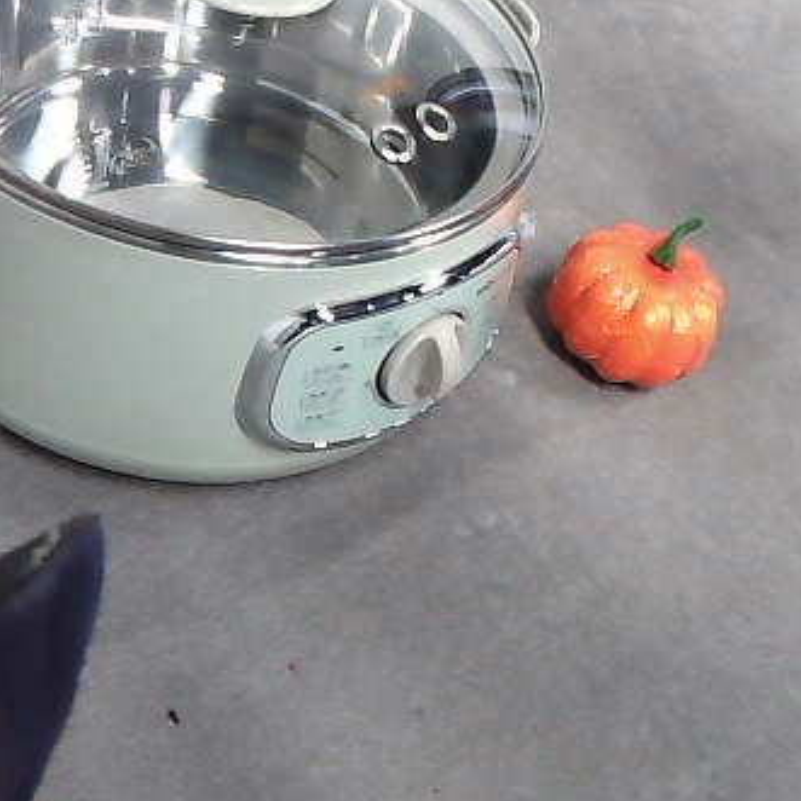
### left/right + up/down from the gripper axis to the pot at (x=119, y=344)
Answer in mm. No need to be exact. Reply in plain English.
The in-plane displacement from the gripper axis to the pot at (x=119, y=344) amounts to 115 millimeters left and 59 millimeters down.

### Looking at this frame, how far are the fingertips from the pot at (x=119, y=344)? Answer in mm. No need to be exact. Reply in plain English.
The distance from the fingertips to the pot at (x=119, y=344) is 251 millimeters.

